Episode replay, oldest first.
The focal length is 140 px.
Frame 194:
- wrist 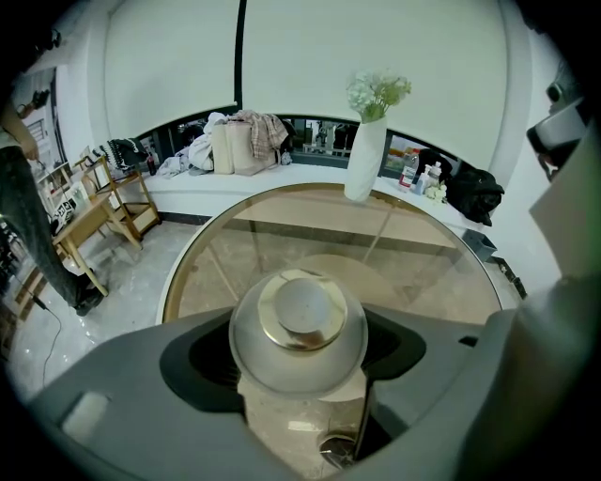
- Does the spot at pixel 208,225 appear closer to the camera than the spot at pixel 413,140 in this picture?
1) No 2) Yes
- 2) Yes
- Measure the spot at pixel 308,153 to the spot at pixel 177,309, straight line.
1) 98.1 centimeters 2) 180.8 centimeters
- 1) 98.1 centimeters
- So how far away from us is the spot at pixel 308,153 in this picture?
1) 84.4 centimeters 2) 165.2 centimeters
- 1) 84.4 centimeters
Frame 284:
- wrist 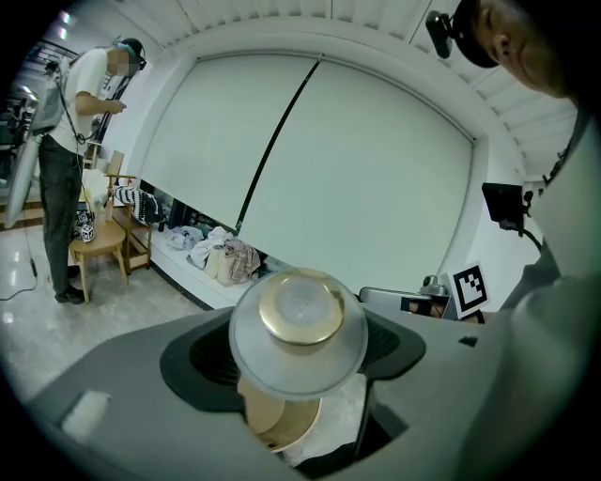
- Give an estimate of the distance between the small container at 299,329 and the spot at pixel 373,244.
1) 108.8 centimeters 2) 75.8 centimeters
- 1) 108.8 centimeters
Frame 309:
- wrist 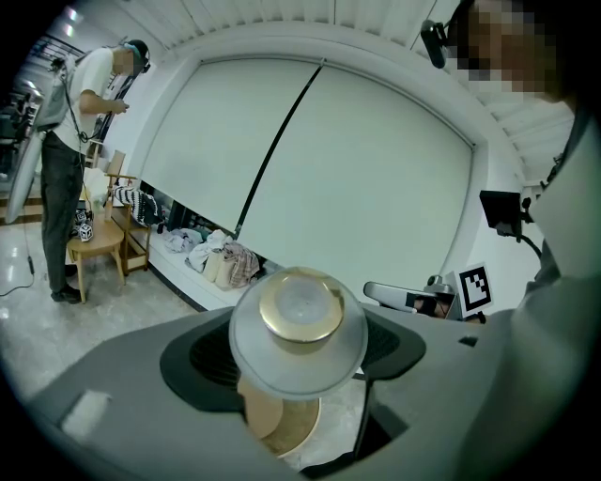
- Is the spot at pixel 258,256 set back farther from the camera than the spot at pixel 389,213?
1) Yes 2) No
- 1) Yes
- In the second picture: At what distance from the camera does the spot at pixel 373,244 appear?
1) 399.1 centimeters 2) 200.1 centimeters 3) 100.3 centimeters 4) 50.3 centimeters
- 3) 100.3 centimeters
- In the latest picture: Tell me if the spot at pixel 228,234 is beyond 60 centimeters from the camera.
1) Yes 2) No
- 1) Yes
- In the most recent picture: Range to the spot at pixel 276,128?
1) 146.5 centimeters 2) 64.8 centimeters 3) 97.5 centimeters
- 3) 97.5 centimeters
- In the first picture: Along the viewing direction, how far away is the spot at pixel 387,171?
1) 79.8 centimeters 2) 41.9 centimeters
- 1) 79.8 centimeters
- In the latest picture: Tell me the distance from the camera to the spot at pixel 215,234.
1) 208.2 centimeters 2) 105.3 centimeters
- 2) 105.3 centimeters
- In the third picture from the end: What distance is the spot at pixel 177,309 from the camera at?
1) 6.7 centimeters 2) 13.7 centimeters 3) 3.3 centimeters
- 2) 13.7 centimeters
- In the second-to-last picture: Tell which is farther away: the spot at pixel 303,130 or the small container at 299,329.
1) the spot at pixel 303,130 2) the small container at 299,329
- 1) the spot at pixel 303,130
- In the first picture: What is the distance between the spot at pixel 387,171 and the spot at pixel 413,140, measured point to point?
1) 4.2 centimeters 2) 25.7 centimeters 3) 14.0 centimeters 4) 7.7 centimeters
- 2) 25.7 centimeters
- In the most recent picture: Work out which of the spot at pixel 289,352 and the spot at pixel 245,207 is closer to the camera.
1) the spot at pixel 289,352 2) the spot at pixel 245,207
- 1) the spot at pixel 289,352
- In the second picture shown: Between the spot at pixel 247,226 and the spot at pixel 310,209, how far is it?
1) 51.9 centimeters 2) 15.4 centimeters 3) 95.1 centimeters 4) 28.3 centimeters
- 1) 51.9 centimeters
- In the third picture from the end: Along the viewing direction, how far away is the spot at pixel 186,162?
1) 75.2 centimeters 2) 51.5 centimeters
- 1) 75.2 centimeters
